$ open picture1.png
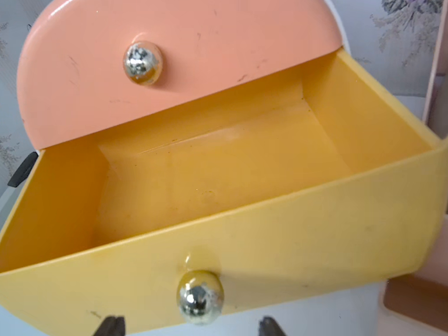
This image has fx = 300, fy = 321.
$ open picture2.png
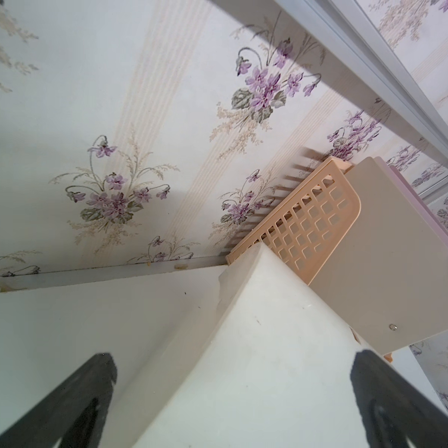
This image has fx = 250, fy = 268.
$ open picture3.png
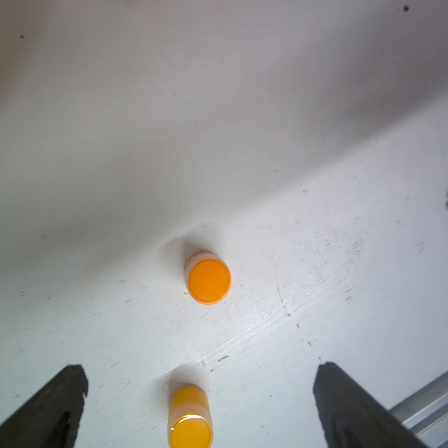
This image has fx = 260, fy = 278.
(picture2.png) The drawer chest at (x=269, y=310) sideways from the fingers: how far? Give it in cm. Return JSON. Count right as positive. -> {"right_cm": 2.6}
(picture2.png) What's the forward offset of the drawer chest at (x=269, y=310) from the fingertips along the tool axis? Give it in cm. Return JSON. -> {"result_cm": 8.0}
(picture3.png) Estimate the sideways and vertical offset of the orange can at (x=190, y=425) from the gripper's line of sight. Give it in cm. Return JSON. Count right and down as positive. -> {"right_cm": -0.9, "down_cm": 11.4}
